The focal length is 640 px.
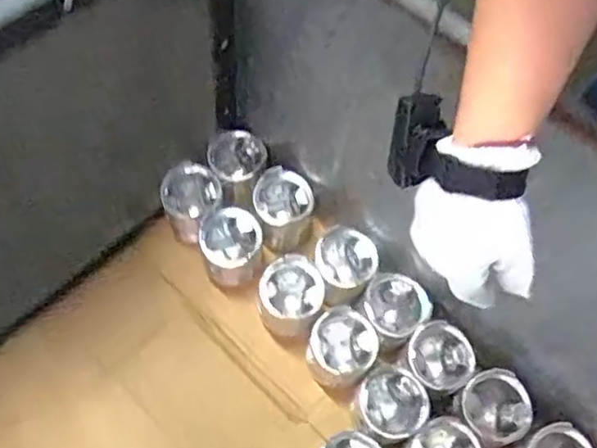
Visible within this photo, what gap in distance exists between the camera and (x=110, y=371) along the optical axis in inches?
33.25

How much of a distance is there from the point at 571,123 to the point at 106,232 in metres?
0.610

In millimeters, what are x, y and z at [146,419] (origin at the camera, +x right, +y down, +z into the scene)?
(-198, 255, 834)

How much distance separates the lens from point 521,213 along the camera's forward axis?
0.454m

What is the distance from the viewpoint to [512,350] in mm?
793

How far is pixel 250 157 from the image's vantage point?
0.945 meters

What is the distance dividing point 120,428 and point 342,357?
302mm

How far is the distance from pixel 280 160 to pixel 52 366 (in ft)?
1.356

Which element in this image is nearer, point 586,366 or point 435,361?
point 586,366

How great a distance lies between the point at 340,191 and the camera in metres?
0.888

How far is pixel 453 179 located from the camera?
449mm

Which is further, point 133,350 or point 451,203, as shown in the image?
point 133,350

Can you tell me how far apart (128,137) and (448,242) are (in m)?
0.461

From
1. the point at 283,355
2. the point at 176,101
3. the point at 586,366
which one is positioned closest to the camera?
the point at 586,366

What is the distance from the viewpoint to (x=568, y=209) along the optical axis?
566 mm

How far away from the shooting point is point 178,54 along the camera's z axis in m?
0.746

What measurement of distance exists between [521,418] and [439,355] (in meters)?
0.130

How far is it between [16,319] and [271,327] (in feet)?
1.107

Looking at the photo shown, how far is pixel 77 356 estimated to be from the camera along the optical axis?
843mm

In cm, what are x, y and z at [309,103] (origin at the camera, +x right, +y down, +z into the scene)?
(1.4, -15.4, 81.1)

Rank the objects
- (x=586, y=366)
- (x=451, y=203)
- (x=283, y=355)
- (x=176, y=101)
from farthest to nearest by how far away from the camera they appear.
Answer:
1. (x=283, y=355)
2. (x=176, y=101)
3. (x=586, y=366)
4. (x=451, y=203)

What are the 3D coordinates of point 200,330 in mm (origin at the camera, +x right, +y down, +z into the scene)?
(-137, 147, 886)
